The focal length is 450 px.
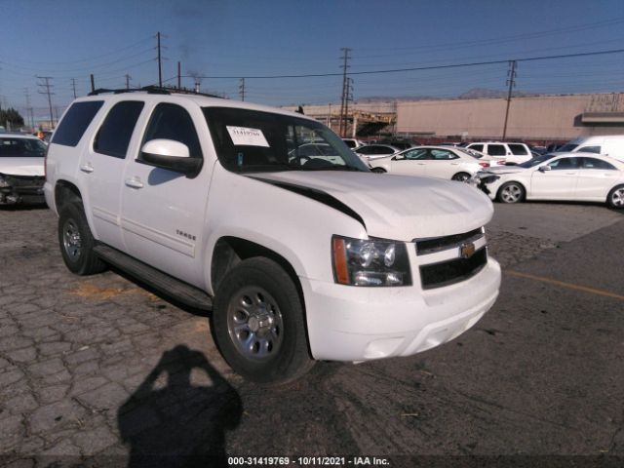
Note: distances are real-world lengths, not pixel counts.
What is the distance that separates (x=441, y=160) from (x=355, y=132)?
169 ft

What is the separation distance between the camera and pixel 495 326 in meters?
4.12

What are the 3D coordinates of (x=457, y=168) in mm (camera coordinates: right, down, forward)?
(5185, -2341, 16047)

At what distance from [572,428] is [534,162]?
41.5ft

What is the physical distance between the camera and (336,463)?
7.55ft

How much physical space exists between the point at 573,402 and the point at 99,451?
285 centimetres

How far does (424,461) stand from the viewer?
234 cm

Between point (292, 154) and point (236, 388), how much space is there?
1.93 m

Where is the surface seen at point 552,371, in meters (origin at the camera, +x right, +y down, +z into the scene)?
(1.76, 1.01, 3.31)

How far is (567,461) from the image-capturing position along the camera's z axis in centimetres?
238

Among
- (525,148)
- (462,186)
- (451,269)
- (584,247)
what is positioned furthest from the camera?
(525,148)

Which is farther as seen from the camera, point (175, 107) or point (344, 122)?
point (344, 122)

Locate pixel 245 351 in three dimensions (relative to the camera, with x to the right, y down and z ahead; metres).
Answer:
(-0.44, 0.78, 2.99)

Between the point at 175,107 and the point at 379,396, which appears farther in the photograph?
the point at 175,107

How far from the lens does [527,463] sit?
235cm

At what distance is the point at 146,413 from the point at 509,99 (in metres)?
67.4

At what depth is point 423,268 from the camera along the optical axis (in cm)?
258

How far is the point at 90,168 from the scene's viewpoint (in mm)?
4402

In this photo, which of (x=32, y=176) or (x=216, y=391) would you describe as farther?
(x=32, y=176)

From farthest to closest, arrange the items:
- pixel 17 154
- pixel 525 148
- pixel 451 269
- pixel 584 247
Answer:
pixel 525 148, pixel 17 154, pixel 584 247, pixel 451 269

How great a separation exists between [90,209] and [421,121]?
76.8m

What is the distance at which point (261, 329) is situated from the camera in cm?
285

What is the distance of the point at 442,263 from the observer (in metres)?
2.70
